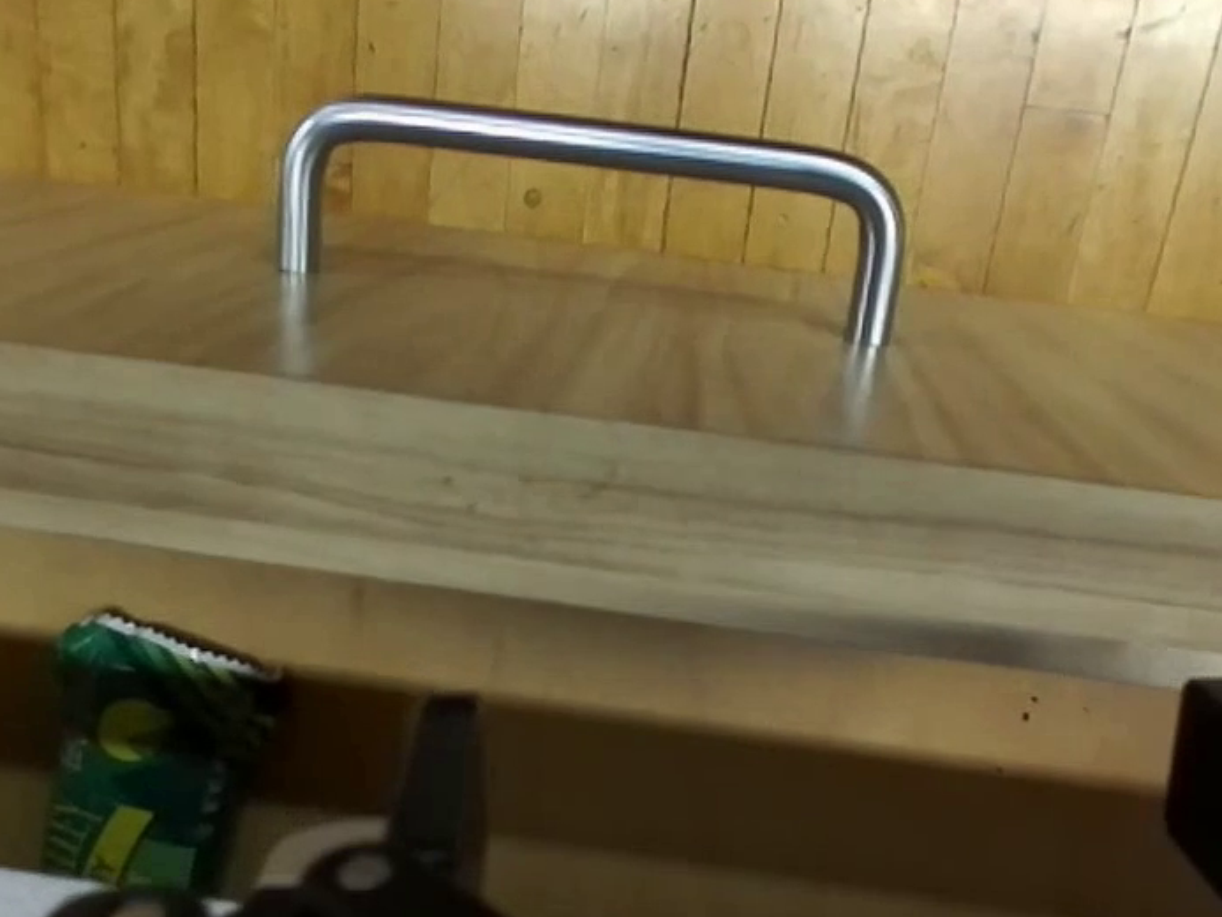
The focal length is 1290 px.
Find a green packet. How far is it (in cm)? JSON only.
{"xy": [145, 759], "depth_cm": 28.6}
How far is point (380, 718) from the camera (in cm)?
29.4
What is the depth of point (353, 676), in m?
0.291
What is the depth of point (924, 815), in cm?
29.1
